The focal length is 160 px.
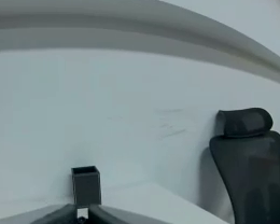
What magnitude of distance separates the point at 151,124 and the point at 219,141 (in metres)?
0.38

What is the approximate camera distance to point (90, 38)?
0.60 meters

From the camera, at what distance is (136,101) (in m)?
0.68

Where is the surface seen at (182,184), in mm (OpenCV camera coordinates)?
(229, 358, 809)

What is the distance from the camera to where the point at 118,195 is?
0.55 m

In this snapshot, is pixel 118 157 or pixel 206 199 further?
pixel 206 199

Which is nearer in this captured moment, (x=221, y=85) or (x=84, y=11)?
(x=84, y=11)

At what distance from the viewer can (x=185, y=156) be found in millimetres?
823

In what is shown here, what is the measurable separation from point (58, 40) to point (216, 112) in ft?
2.93

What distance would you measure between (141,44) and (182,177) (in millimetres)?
656

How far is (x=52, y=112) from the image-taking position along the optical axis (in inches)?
19.87

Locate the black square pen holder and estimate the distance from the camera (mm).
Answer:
[84, 185], 447 mm

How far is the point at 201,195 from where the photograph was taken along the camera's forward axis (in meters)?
0.90

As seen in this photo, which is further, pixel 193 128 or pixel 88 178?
pixel 193 128

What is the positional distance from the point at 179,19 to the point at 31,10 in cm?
65.5

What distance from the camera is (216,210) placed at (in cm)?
99.0

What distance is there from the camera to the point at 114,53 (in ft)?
2.13

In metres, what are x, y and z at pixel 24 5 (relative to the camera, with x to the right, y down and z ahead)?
(-0.379, -0.401, 0.430)
